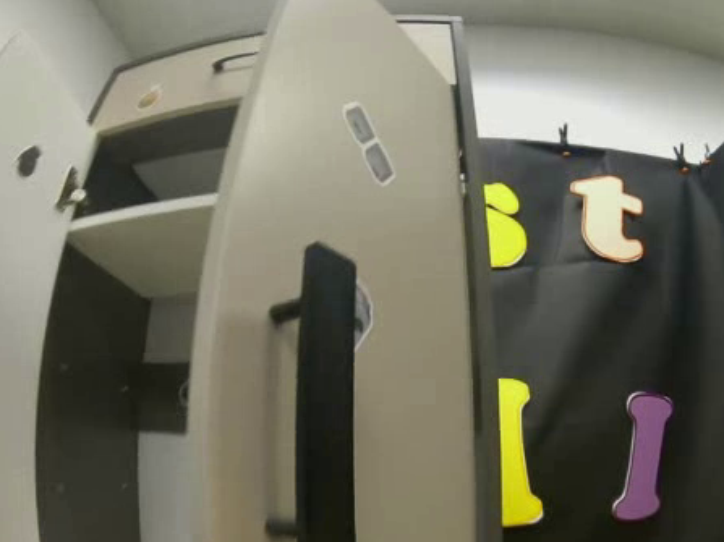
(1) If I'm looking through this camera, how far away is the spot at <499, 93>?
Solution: Approximately 48.8 in.
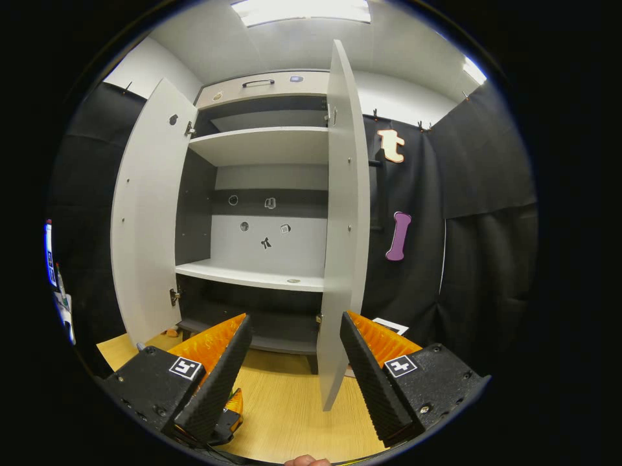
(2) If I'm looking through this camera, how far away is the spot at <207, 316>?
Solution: Approximately 23.2 in.
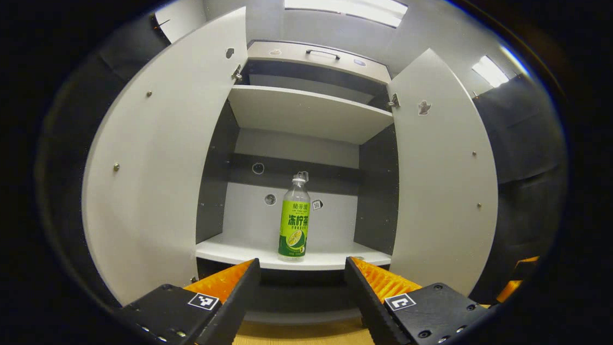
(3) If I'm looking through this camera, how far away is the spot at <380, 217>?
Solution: Approximately 18.2 in.
